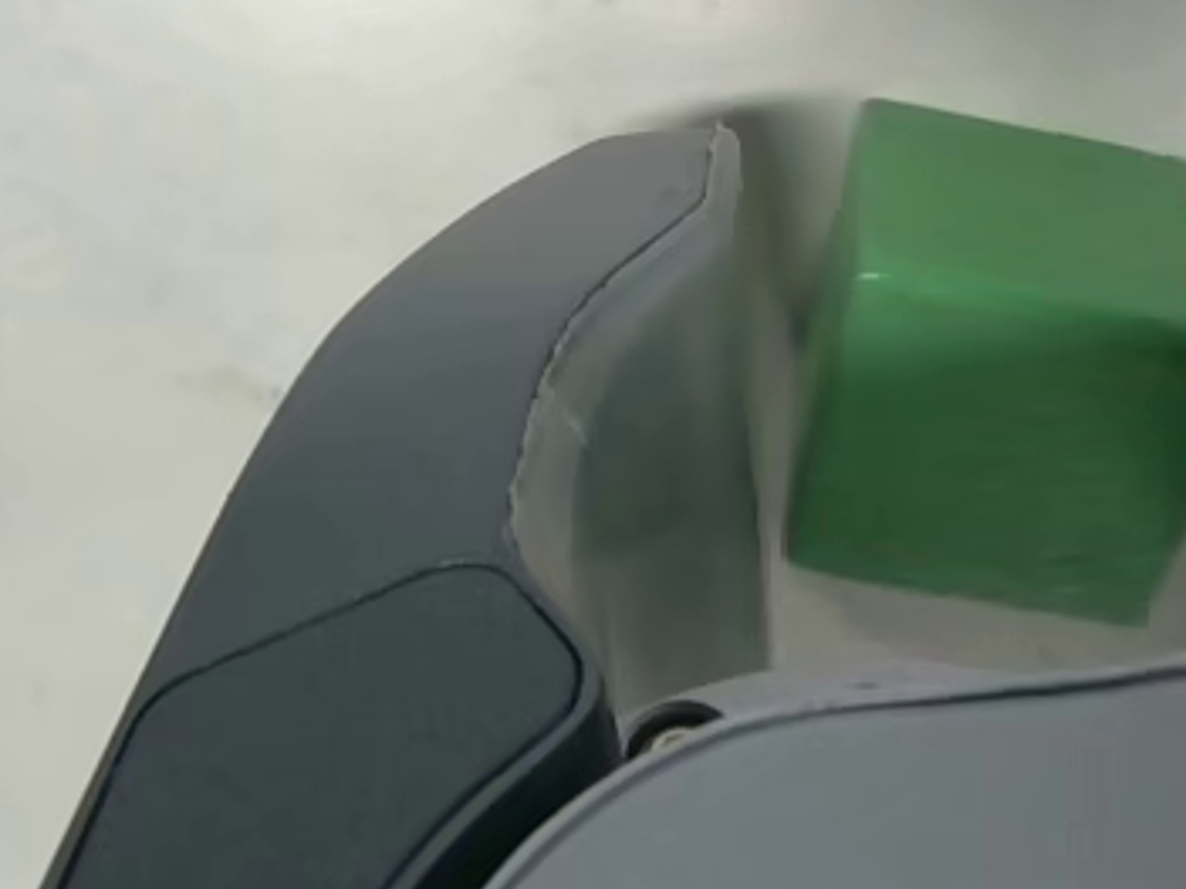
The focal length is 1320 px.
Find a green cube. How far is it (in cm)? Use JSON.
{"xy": [1022, 370], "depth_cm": 12.4}
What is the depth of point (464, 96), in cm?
16.2
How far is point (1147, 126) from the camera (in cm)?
15.5
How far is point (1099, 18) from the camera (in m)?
0.149
